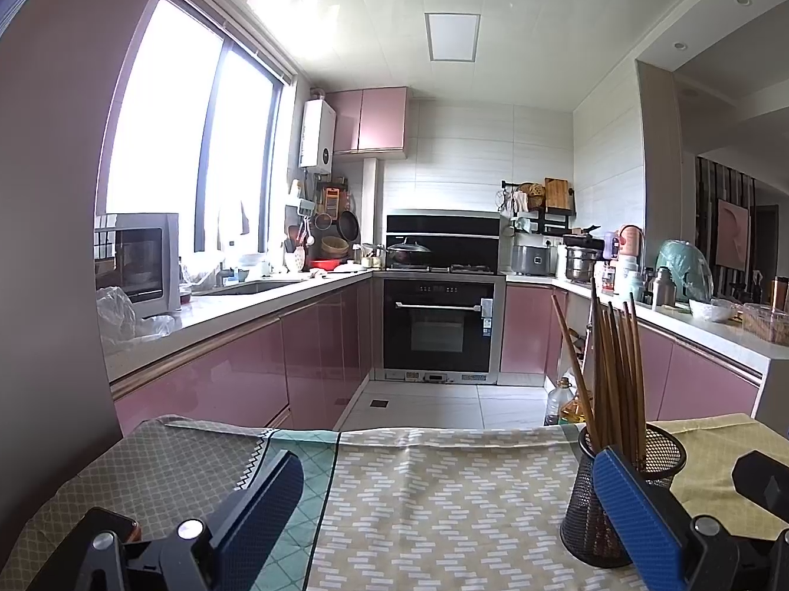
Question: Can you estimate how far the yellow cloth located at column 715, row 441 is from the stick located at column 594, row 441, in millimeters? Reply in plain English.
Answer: A string stretched from the stick located at column 594, row 441 to the yellow cloth located at column 715, row 441 would measure 300 mm.

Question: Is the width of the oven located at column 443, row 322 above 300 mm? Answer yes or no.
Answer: Yes.

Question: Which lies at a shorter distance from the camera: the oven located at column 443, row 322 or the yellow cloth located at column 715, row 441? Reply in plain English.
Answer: Between the oven located at column 443, row 322 and the yellow cloth located at column 715, row 441, the one more in the foreground is the yellow cloth.

